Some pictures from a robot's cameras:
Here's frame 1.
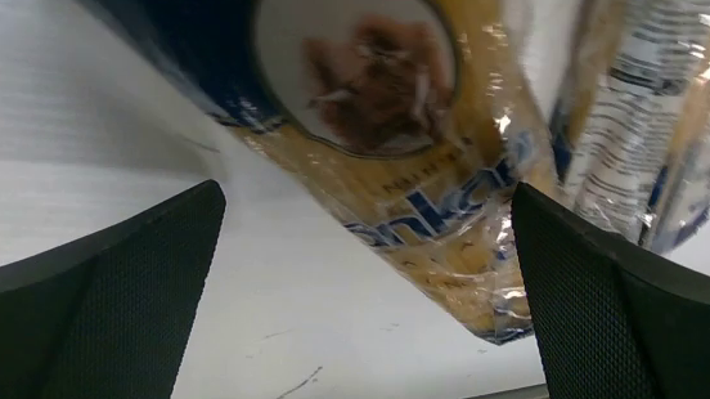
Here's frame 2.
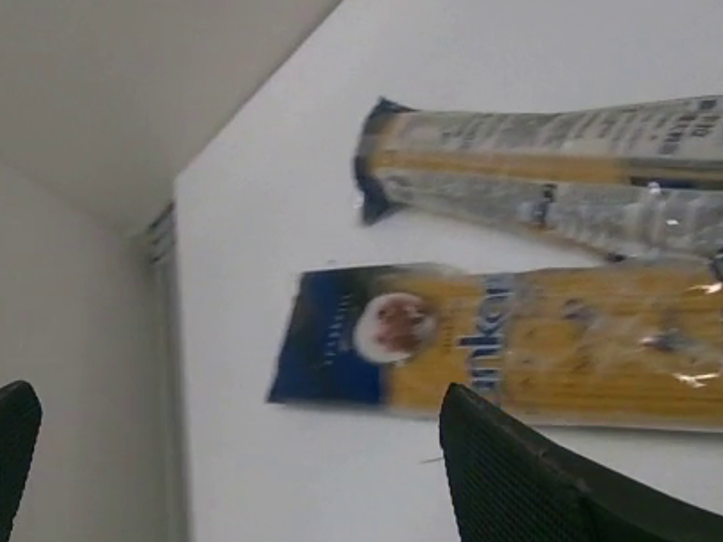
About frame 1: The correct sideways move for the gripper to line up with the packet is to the right.
